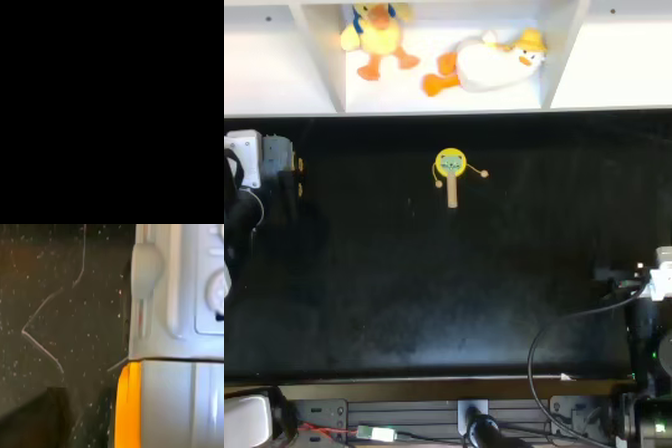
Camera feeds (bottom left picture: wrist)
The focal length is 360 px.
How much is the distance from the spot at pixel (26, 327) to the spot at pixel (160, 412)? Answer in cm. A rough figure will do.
~9 centimeters

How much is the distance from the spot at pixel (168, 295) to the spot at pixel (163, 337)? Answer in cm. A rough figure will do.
~1 centimeter

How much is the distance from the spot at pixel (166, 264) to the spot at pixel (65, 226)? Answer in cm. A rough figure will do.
~9 centimeters

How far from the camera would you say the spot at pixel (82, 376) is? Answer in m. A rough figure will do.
Roughly 0.15 meters.

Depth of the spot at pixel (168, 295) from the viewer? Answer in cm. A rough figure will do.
The camera is 8 centimeters from the spot at pixel (168, 295).

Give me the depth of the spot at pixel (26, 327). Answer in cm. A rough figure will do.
Somewhere near 16 centimeters.

